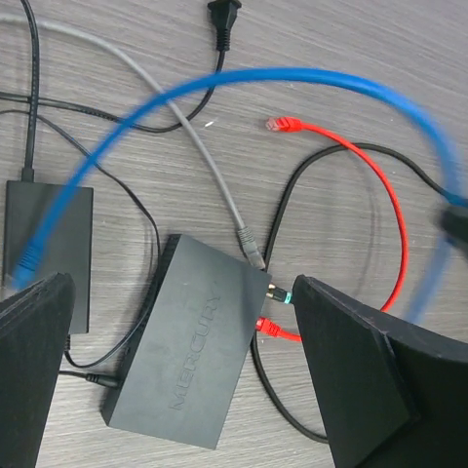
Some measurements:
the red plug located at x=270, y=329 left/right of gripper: right
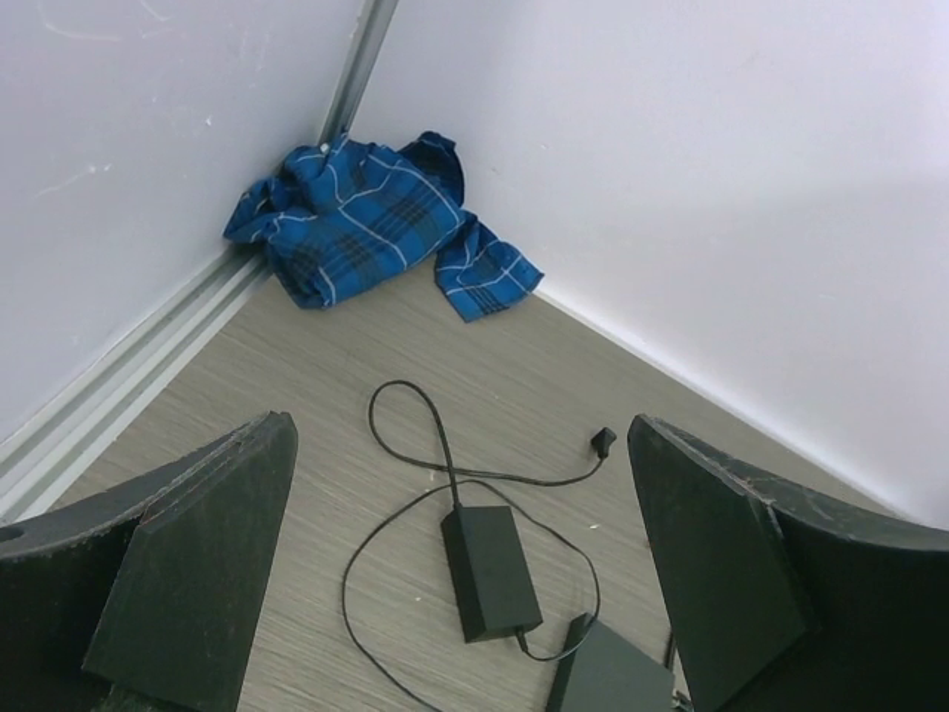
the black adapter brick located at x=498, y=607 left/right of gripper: right
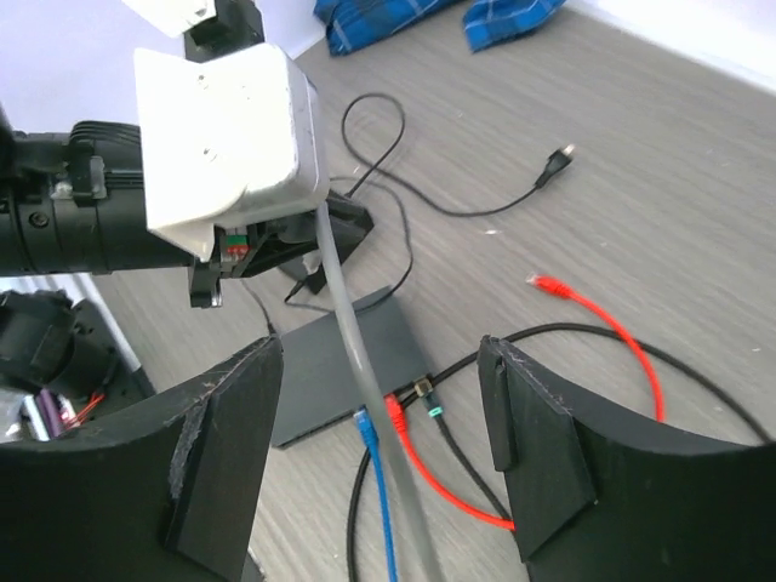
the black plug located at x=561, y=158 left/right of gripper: right
